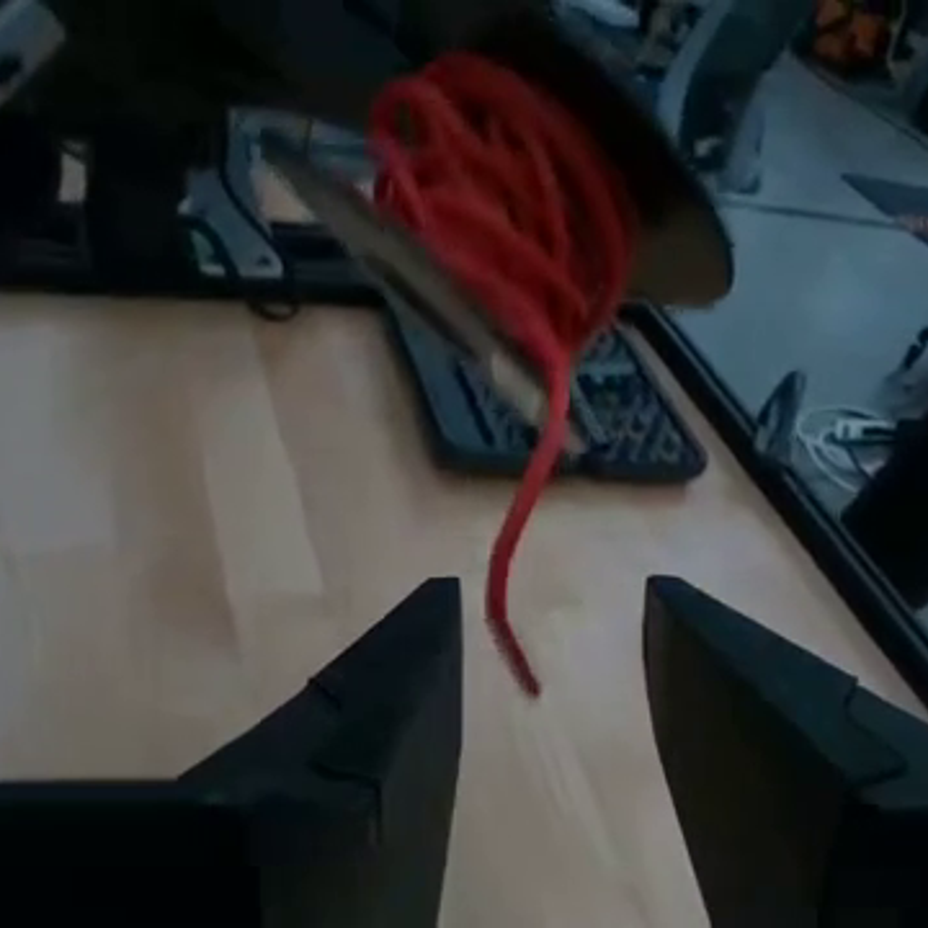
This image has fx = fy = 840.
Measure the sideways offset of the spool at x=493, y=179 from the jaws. Left: 0.8 cm
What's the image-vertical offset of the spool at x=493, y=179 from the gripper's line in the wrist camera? Up: 5.2 cm
